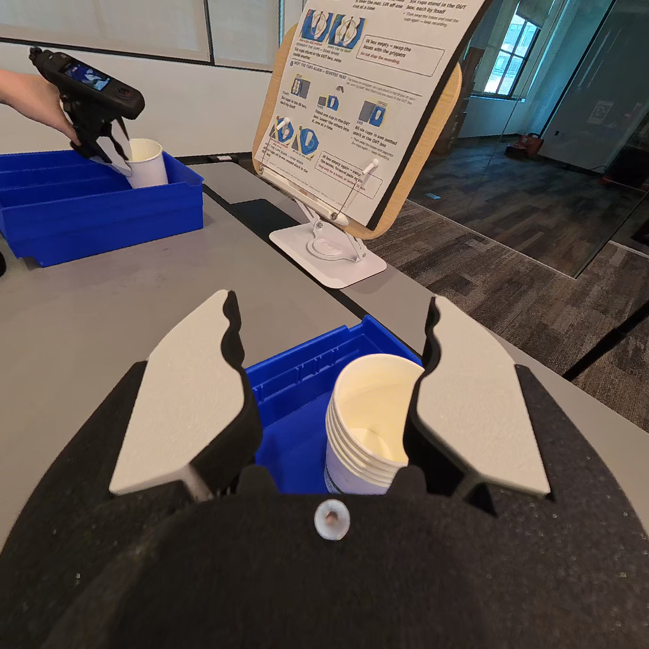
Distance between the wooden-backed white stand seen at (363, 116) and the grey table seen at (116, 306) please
44 cm
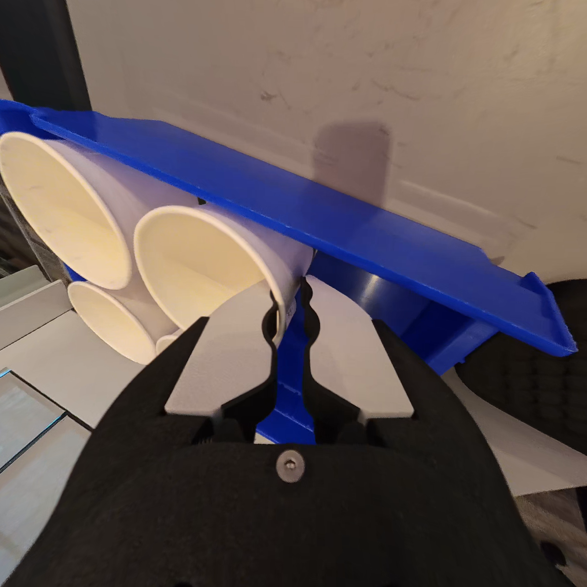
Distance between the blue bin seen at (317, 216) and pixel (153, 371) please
9 cm
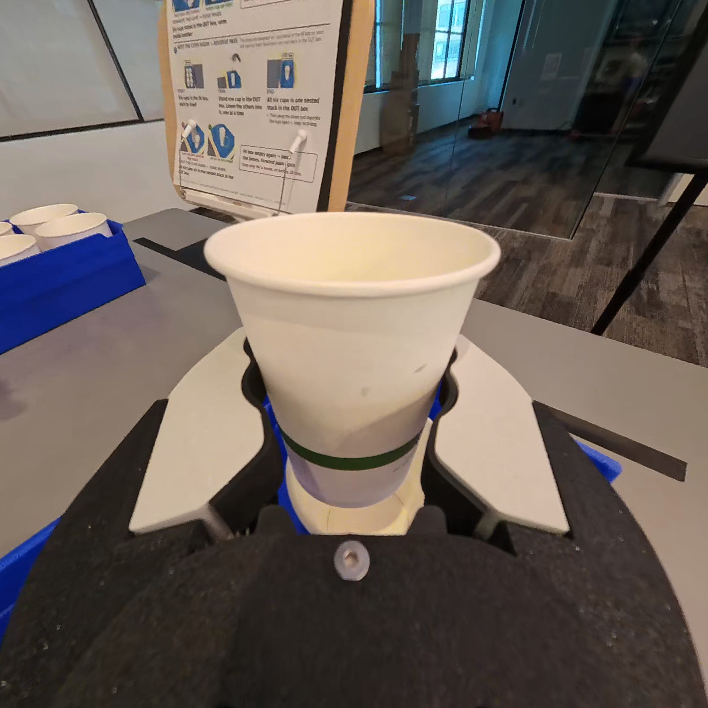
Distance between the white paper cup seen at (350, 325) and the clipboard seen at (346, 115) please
32 cm
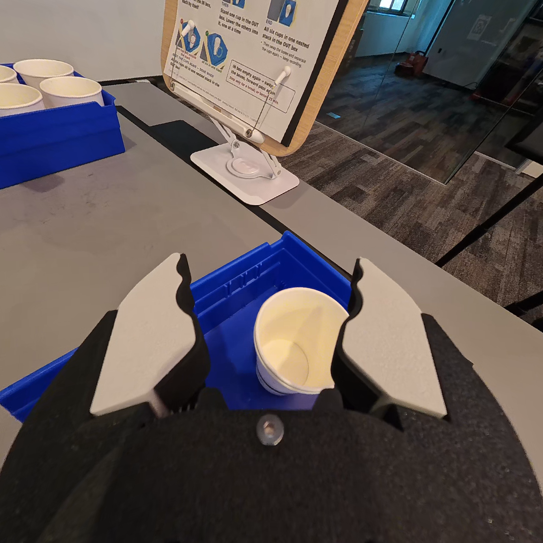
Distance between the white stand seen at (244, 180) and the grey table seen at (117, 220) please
26 cm
